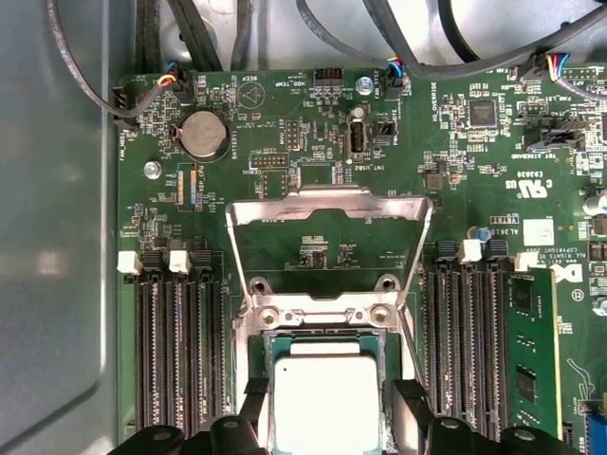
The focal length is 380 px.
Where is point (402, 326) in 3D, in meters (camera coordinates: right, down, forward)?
(0.042, 0.039, 0.157)

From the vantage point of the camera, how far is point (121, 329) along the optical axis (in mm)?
162

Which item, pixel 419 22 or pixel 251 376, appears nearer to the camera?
pixel 251 376

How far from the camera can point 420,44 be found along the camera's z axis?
7.15 inches

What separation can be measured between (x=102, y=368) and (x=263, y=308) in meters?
0.071

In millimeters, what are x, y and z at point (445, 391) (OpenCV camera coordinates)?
(60, 67, 158)

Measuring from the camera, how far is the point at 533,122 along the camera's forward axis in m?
0.164

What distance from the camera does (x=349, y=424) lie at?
0.153m

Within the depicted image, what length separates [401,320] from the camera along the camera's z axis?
0.157 metres

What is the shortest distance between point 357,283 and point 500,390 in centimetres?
7.5

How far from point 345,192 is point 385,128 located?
66 mm

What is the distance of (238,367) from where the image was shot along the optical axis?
160 millimetres

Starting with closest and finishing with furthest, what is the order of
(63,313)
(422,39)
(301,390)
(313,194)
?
1. (313,194)
2. (63,313)
3. (301,390)
4. (422,39)

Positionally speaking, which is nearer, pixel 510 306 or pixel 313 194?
pixel 313 194

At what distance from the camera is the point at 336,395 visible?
0.501 ft

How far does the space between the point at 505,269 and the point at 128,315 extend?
0.161 m

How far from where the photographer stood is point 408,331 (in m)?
0.157
